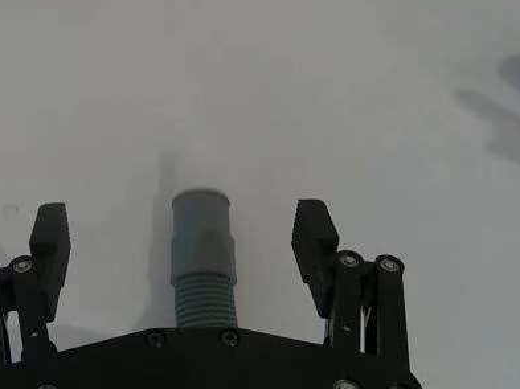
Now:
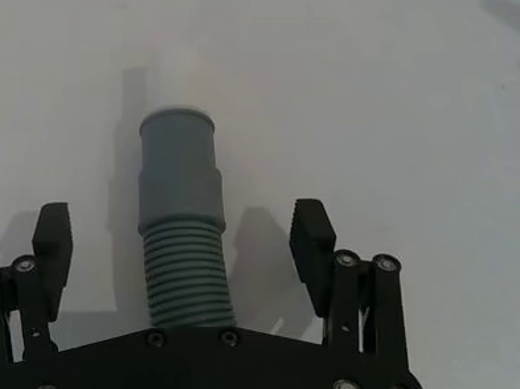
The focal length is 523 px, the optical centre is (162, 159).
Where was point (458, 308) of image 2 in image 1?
[425, 347]
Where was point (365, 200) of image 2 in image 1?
hidden
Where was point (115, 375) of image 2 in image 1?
on the gripper
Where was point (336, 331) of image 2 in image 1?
on the gripper
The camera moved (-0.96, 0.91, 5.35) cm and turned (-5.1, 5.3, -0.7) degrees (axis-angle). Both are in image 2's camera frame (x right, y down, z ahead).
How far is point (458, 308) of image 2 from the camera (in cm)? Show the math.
Match in image 1: (425, 347)
Lens distortion: small
With the camera's turn undone = (425, 347) rotated by (5.1, -5.3, 0.7) degrees = (359, 292)
Disparity in x = 359 - 458 = -99 px
Pixels from centre = 359 - 162 = 197 px
Depth = (focal length * move right - pixels from centre * move ahead) / disparity = (523 * (-0.96) - 197 * 5.35) / (-99) = (-502.08 - 1053.95) / (-99) = -1556.03 / (-99) = 15.7 cm
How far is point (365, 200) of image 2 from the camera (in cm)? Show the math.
Match in image 1: hidden, so can't triangulate
Depth: about 17.0 cm
